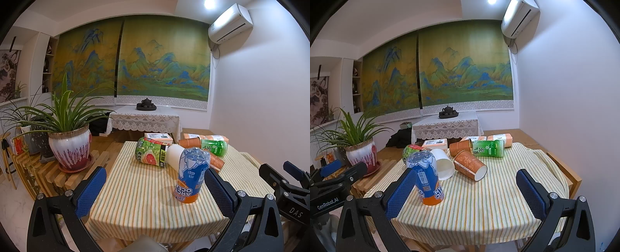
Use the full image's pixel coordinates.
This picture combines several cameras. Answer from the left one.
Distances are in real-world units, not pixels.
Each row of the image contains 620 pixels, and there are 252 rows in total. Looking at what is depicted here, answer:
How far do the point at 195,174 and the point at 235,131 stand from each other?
1325 mm

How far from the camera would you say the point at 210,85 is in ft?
5.600

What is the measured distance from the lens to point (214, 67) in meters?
1.589

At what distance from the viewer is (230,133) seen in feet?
4.266

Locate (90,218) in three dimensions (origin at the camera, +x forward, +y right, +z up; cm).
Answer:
(17.3, -13.6, -18.0)

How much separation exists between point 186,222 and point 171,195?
0.287 feet

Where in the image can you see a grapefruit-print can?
(150, 154)

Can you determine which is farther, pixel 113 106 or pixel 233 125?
pixel 113 106

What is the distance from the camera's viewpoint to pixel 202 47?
4.853 ft

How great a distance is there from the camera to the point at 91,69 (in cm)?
155.8

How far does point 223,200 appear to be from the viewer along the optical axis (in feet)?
0.220

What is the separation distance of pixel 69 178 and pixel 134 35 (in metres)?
2.017

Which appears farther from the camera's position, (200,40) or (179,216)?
(200,40)

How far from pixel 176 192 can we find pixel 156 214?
0.237ft

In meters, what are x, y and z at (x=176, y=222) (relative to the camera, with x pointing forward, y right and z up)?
(0.189, 0.042, -0.185)

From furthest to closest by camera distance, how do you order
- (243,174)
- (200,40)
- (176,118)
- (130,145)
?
(200,40), (176,118), (130,145), (243,174)

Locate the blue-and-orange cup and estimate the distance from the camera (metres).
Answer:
(190, 175), 0.216 metres

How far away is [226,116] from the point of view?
1.391 metres

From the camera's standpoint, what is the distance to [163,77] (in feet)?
5.493
